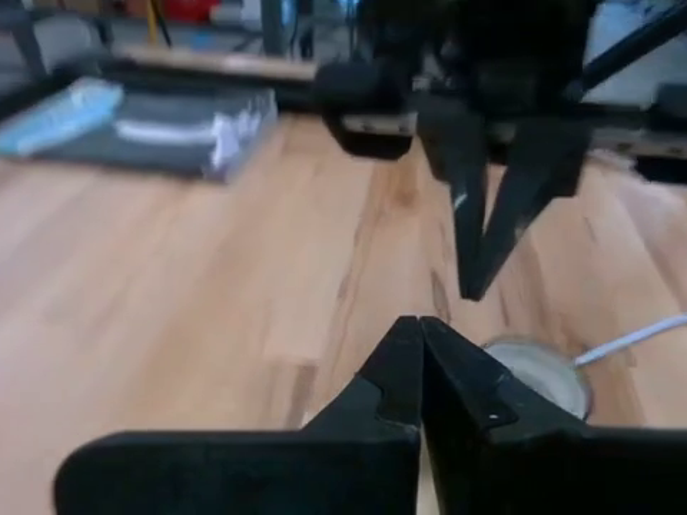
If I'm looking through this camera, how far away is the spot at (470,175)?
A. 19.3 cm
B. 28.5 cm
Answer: A
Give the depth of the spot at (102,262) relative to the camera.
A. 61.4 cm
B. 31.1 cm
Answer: B
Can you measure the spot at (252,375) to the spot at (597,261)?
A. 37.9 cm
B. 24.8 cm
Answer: B
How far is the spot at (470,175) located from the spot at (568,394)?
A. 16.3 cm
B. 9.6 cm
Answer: B
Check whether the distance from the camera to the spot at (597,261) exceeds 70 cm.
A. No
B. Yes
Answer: A
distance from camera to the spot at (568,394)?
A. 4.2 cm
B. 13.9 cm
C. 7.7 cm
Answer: B
